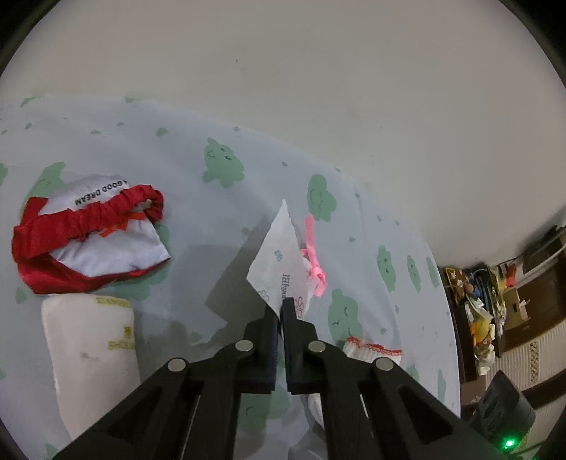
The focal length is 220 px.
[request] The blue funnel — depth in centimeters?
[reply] Blue funnel not found
[request] Depth of the surface at x=177, y=70 from the viewer in centimeters?
[reply] 16.3
[request] What depth would a depth sensor at the camera report for the white sachet at x=278, y=262 in centimeters?
[reply] 13.0
